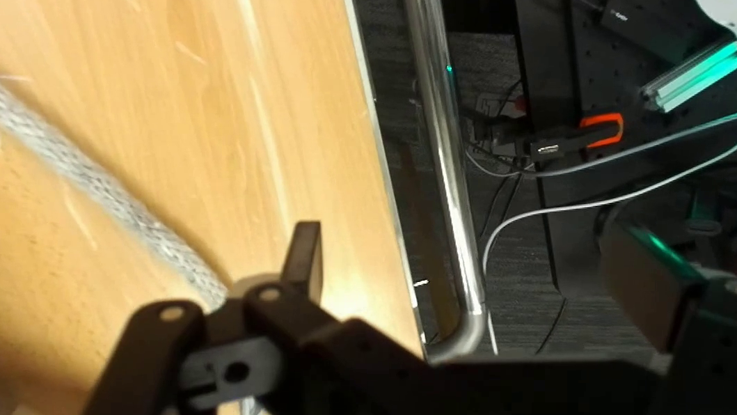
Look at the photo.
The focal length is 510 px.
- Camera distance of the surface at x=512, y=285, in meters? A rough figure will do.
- about 1.48 m
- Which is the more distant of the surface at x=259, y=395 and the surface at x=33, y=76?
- the surface at x=33, y=76
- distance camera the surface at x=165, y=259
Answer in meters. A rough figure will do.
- about 0.31 m
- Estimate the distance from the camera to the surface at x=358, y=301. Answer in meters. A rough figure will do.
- about 0.36 m
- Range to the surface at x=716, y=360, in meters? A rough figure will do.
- about 0.08 m
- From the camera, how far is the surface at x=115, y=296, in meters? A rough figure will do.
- about 0.33 m
